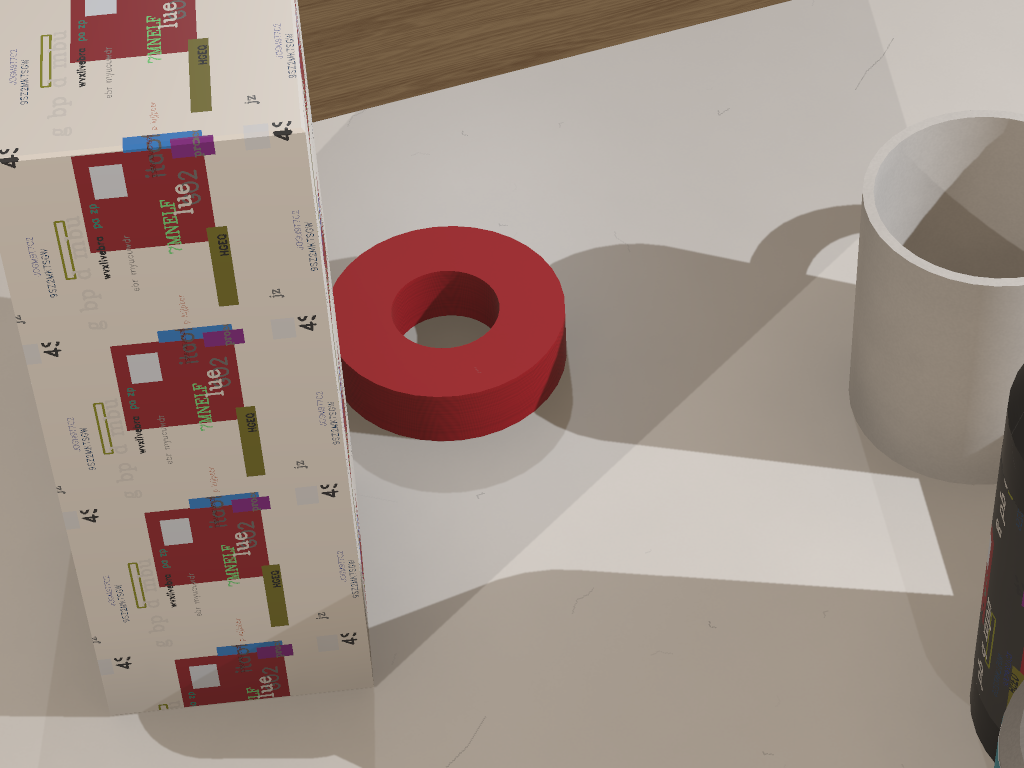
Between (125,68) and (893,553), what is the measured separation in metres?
0.274

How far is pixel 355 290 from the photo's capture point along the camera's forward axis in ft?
2.757

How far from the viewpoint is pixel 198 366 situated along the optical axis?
666 millimetres

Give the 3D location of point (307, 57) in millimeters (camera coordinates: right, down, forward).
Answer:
(-172, -275, 2382)

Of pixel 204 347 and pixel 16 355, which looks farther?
pixel 16 355

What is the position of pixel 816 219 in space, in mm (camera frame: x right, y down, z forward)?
(95, -51, 881)

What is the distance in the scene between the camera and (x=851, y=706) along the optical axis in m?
0.753

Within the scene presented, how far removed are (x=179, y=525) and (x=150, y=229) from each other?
0.333 ft

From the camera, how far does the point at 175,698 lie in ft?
2.484

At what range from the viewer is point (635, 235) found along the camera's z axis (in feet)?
2.884

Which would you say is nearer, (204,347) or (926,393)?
(204,347)

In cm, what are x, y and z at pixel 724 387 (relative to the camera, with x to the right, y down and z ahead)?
(6.3, 0.1, 83.4)

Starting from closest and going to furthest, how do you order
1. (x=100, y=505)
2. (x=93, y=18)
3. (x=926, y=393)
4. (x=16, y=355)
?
1. (x=93, y=18)
2. (x=100, y=505)
3. (x=926, y=393)
4. (x=16, y=355)

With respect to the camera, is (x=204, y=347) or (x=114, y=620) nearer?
(x=204, y=347)

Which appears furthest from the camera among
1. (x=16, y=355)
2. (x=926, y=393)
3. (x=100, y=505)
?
(x=16, y=355)

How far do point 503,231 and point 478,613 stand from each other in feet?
0.497

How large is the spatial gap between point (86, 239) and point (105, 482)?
8.2 cm

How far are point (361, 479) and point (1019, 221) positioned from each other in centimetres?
20.4

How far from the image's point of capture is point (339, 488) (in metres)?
0.703

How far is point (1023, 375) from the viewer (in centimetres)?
67.3

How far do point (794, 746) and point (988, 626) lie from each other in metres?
0.065

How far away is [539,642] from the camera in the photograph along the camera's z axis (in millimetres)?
772

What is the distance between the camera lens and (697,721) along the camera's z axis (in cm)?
75.2
